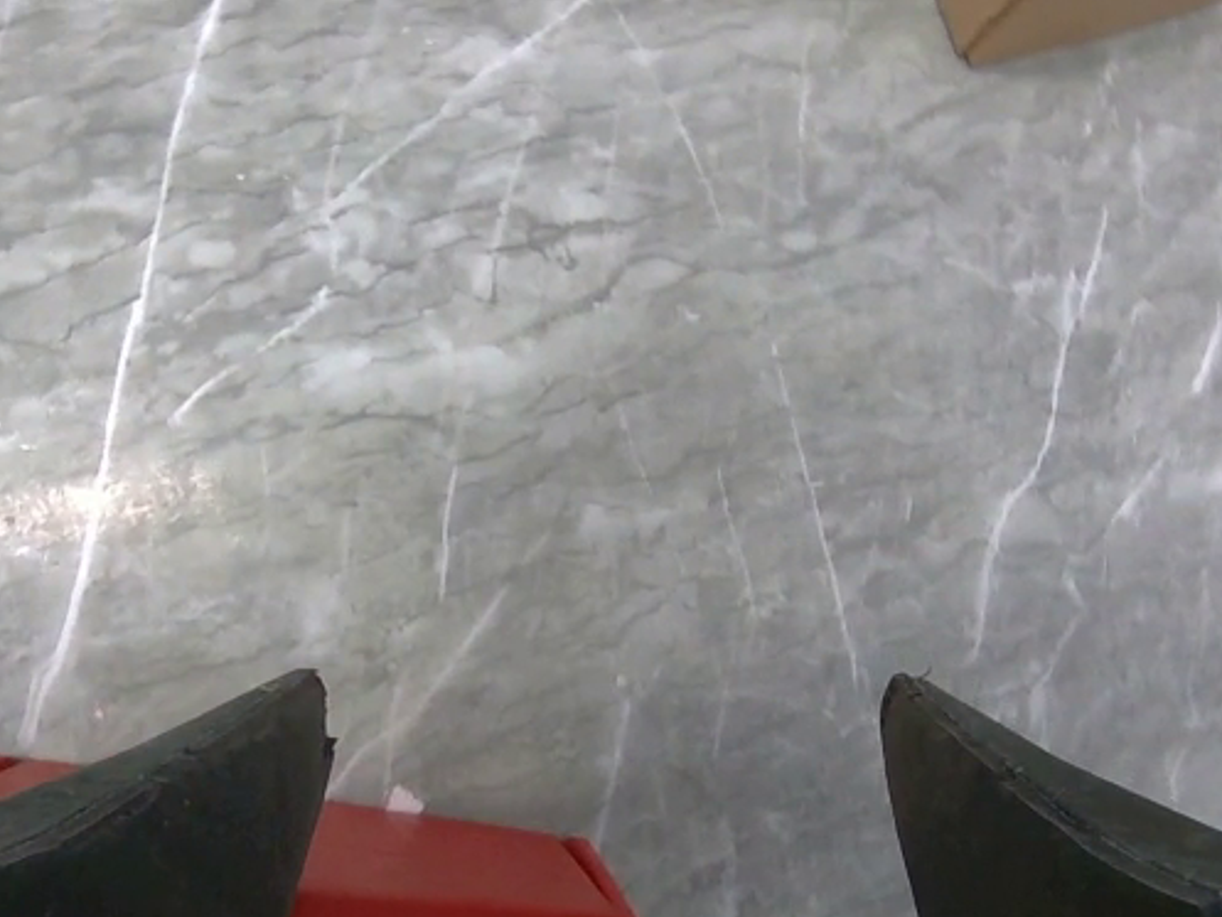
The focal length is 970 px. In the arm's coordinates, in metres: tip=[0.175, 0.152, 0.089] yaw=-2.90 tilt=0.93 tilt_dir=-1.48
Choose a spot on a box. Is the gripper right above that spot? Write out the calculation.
Box: at (999, 43)
Where the gripper would land: (552, 669)
Gap right in the picture ≈ 0.118 m
Gap up in the picture ≈ 0.164 m
Picture right, in the arm's axes = (cos(yaw), sin(yaw)) = (cos(-2.90), sin(-2.90)) = (-0.971, -0.239)
Picture up, in the arm's axes = (-sin(yaw), cos(yaw)) = (0.239, -0.971)
Move = gap right × picture right + gap up × picture up = 0.118 × (-0.971, -0.239) + 0.164 × (0.239, -0.971) = (-0.075, -0.187) m
Goal = tip + move = (0.175, 0.152) + (-0.075, -0.187) = (0.100, -0.035) m
Distance to move = √((-0.075)² + (-0.187)²) = 0.201 m
Lined up (within 0.02 m)? 0.201 ≥ 0.02, so no
